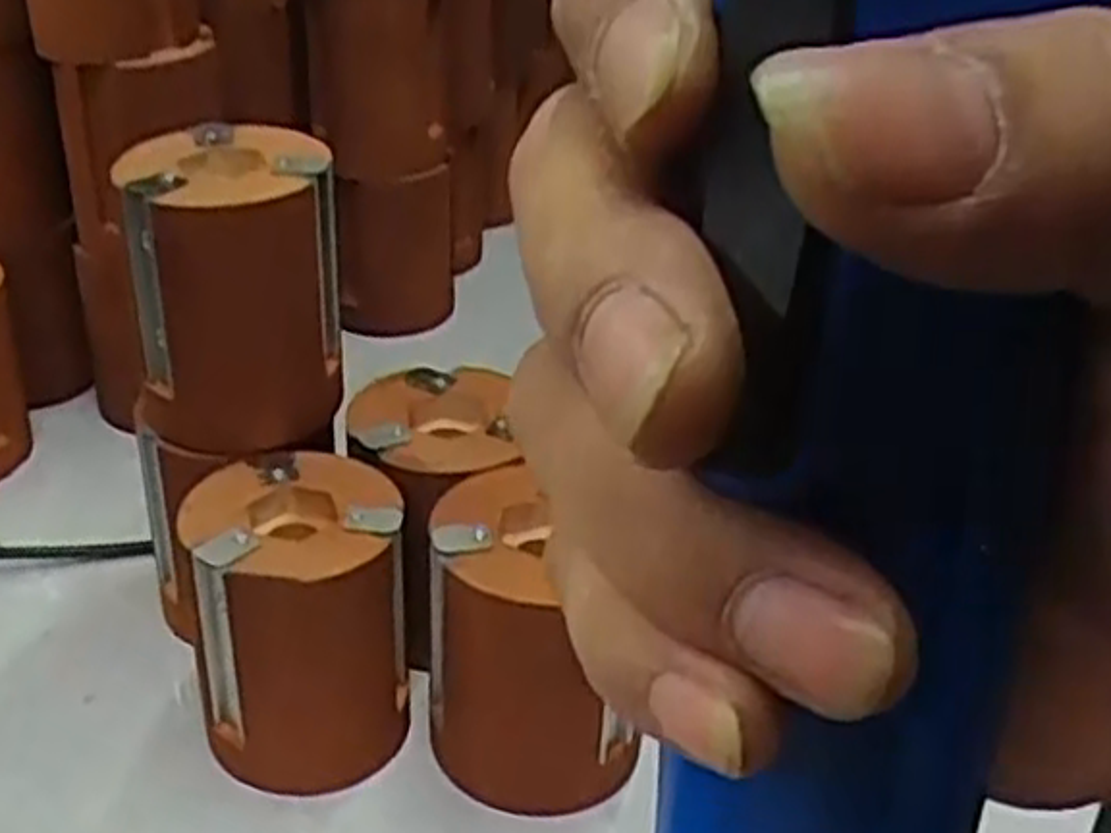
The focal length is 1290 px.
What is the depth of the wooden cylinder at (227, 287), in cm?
49.2
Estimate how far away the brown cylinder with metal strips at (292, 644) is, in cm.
47.5
